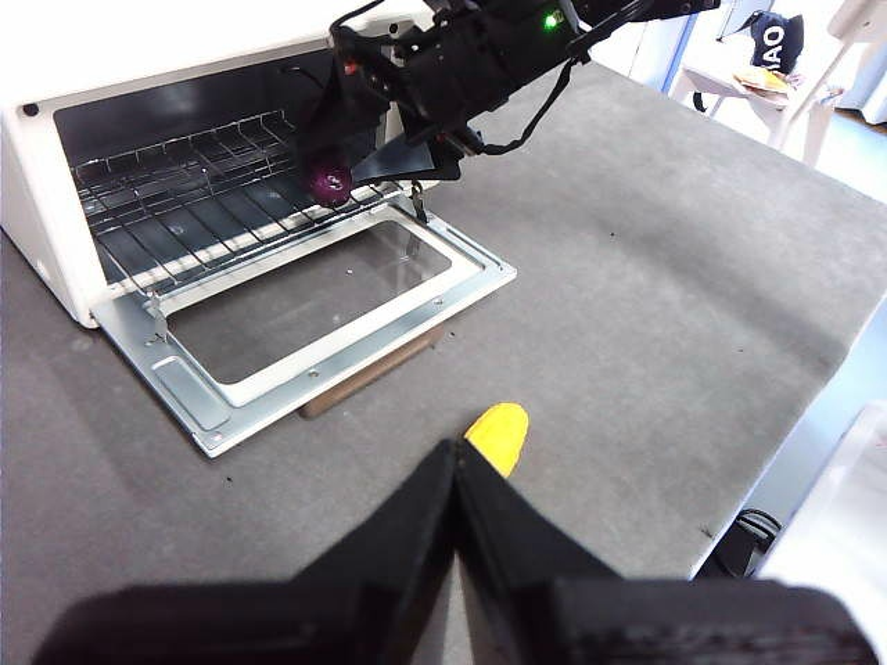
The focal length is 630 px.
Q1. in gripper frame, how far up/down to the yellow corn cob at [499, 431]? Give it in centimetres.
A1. The TCP, moving up or down in the gripper's frame to center on the yellow corn cob at [499, 431], needs to go 14.2cm down.

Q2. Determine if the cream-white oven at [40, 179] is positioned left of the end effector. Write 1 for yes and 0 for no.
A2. 1

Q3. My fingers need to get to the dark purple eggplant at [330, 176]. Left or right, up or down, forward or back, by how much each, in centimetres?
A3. 10.1cm left, 1.2cm up and 41.6cm forward to get there.

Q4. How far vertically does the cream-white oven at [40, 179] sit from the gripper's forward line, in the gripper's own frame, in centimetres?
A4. About 2.6cm up.

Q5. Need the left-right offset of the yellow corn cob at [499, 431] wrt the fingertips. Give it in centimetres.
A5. My estimate is 3.0cm right.

